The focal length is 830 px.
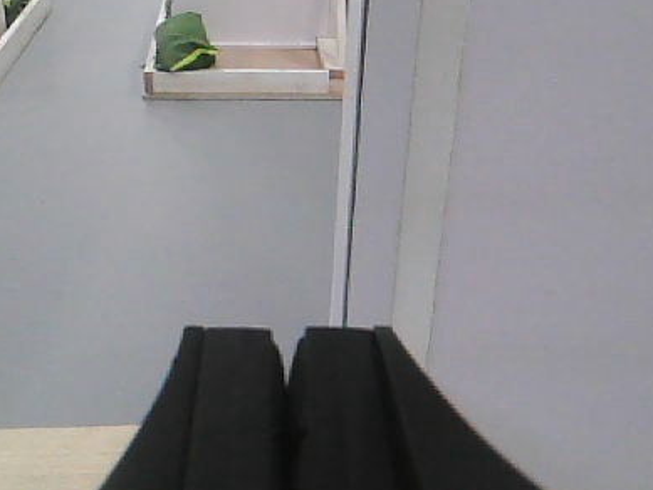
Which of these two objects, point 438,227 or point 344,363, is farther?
point 438,227

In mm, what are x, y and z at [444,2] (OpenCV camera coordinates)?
(70, -143, 486)

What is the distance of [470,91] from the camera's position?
0.518m

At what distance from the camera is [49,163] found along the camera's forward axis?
2.236 meters

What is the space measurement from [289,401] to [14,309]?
1.692 meters

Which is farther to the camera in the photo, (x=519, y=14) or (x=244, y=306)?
(x=244, y=306)

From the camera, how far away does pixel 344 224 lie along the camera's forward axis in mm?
549

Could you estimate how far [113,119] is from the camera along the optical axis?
8.178 feet

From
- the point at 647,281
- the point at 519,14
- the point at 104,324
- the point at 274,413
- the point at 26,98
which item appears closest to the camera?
the point at 274,413

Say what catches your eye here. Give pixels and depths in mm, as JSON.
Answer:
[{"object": "white frame post", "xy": [423, 126], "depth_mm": 523}]

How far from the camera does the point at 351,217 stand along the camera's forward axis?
0.541 m

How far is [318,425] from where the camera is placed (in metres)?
0.093

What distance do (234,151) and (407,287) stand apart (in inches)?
71.12

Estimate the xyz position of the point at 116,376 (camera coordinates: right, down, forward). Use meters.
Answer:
(-0.374, 0.235, 1.516)

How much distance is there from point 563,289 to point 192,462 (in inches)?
21.52

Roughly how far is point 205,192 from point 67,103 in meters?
0.763

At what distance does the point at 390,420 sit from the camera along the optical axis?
0.094 metres

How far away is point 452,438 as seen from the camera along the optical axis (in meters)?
0.091
